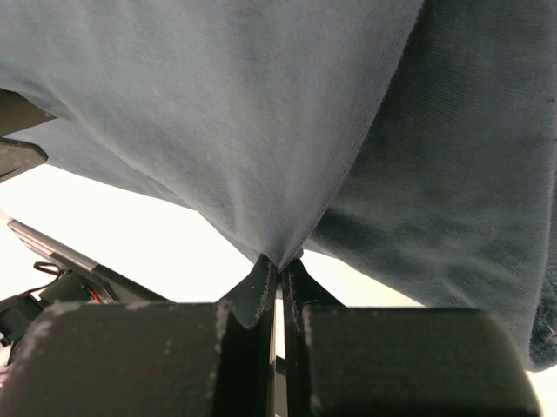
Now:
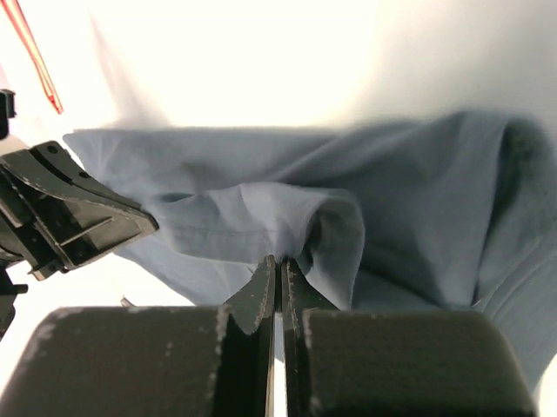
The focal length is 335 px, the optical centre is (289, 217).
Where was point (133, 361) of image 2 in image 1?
on the gripper
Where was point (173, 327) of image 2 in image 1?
on the gripper
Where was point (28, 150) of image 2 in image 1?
out of view
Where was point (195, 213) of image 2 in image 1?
out of view
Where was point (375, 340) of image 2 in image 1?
on the gripper
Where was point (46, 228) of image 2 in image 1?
out of view
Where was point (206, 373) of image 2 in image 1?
on the gripper
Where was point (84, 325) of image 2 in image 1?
on the gripper
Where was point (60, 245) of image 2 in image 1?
out of view
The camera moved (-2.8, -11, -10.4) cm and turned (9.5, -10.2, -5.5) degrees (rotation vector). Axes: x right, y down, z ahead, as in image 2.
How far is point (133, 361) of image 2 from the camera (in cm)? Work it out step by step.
Same point in image 1: it moves with the camera, so can't triangulate
Depth by eye ≈ 3.6 cm
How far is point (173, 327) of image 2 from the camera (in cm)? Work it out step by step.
Same point in image 1: it moves with the camera, so can't triangulate
Depth by eye ≈ 3.8 cm
